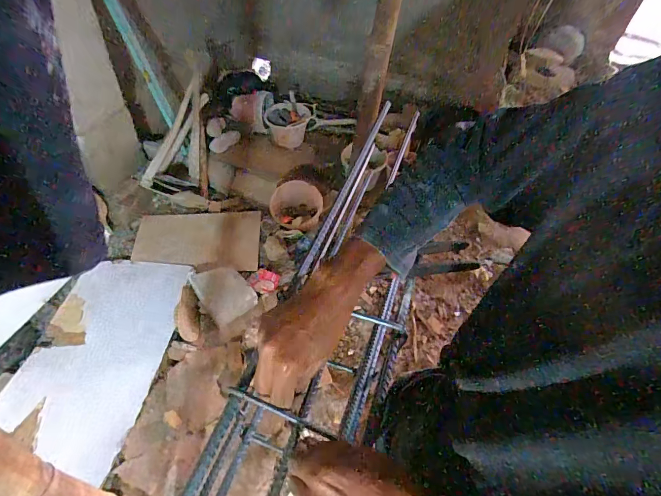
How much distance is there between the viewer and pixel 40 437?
1320 mm

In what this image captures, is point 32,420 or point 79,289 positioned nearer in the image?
point 32,420

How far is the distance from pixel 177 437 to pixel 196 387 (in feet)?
0.595

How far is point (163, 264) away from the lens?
1784mm

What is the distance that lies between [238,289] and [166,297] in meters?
0.466

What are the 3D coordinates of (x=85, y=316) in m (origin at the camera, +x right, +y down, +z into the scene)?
(-1.050, 0.293, 1.576)

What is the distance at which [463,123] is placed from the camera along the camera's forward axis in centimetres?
34.3

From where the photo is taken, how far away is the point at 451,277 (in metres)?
0.447

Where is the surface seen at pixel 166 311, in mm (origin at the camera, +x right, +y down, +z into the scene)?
(-795, 308, 1787)

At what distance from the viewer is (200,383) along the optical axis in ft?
4.592

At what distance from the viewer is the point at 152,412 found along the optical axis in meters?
1.310

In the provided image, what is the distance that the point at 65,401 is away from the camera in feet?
4.654

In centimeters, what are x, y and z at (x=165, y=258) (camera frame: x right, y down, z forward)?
(-78.4, 4.8, 174.2)

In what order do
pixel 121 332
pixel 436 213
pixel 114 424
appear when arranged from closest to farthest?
pixel 436 213 < pixel 114 424 < pixel 121 332

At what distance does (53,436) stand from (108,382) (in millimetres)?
251

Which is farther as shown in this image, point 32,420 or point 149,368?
point 149,368

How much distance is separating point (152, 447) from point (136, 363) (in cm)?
52.4

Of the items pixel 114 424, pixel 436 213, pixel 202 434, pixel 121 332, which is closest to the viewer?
pixel 436 213

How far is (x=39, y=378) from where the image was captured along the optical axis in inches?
54.81

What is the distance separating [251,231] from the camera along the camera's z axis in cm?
186.5

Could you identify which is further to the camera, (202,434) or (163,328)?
(163,328)

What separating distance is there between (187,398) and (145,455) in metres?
0.210

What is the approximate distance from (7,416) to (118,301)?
21.70 inches
